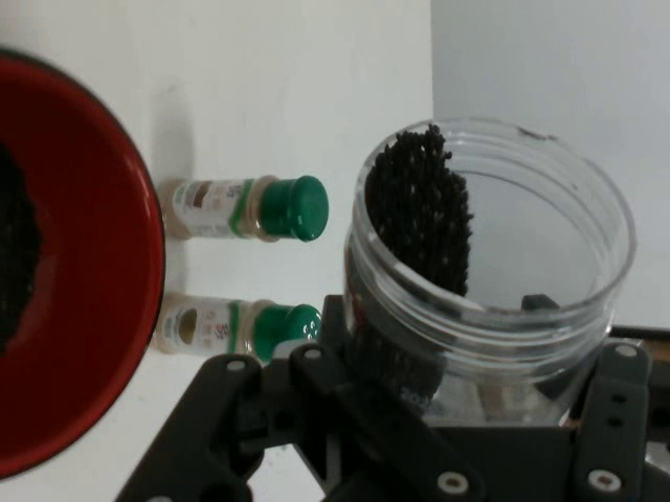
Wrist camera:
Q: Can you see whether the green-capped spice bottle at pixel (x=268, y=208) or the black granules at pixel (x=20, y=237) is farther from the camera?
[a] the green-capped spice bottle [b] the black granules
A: a
